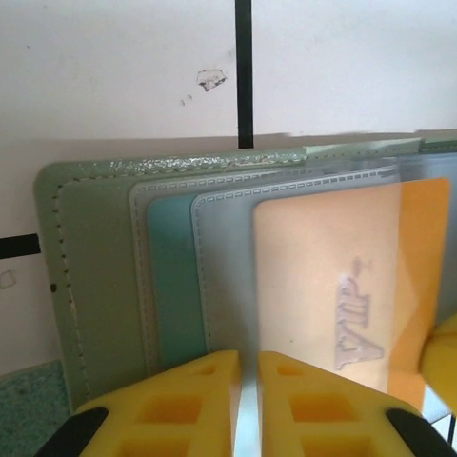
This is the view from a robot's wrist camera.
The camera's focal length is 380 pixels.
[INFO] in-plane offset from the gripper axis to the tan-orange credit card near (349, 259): right 0.03 meters, up 0.02 meters
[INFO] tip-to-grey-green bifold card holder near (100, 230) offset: left 0.03 meters, up 0.04 meters, back 0.00 meters
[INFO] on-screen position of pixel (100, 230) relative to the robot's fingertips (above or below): above
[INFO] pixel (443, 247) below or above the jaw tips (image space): above
